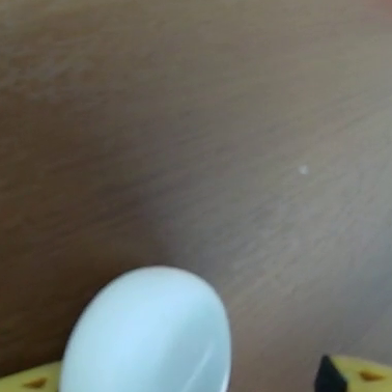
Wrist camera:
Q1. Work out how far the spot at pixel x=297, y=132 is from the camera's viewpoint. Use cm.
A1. about 13.5 cm

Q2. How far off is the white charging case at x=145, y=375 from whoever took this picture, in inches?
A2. about 2.8 in

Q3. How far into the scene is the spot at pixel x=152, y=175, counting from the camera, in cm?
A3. about 10.4 cm

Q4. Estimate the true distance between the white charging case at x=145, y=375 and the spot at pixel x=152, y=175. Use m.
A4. about 0.049 m

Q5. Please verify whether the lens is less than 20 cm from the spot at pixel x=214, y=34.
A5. yes

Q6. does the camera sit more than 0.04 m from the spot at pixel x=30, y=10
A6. yes

